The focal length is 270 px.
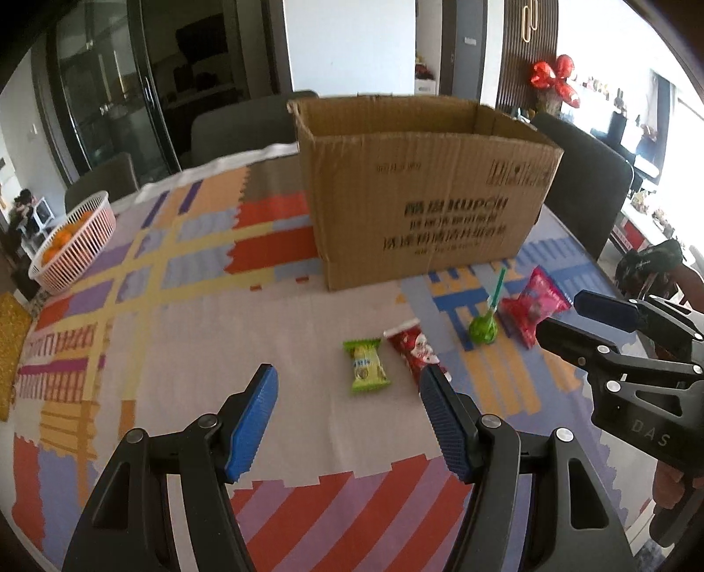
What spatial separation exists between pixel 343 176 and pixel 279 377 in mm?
161

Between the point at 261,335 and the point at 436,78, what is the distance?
12.257 feet

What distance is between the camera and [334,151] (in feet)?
0.482

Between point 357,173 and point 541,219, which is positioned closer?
point 357,173

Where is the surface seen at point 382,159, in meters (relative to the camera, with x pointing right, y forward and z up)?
(0.022, 0.157, 0.090)

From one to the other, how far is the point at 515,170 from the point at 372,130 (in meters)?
0.167

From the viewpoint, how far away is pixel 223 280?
0.921 ft

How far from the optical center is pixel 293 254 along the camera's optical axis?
299mm

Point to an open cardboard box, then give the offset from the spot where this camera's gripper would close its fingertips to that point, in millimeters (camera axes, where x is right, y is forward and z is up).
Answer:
(423, 194), offset (56, 55, 113)

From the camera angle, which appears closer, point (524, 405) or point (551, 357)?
point (524, 405)

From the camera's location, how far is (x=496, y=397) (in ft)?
0.619

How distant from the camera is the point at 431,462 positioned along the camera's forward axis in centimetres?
16.4

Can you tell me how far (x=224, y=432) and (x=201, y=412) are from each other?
157mm

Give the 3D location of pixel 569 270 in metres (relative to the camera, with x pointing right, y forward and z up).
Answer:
(0.294, 0.270, 0.038)

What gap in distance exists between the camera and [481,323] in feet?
0.687

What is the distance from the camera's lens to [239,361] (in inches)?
8.69

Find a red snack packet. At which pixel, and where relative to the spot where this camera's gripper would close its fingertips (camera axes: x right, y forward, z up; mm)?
[414, 348], offset (51, 72, -3)

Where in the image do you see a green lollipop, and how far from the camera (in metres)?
(484, 328), 0.207 metres

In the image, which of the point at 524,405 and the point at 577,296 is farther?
the point at 524,405

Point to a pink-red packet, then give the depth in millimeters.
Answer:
(535,306), 212 millimeters

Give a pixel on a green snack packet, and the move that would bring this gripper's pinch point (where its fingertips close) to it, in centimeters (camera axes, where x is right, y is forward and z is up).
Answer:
[365, 364], offset (1.3, 7.1, -1.5)

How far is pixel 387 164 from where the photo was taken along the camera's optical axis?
161 mm
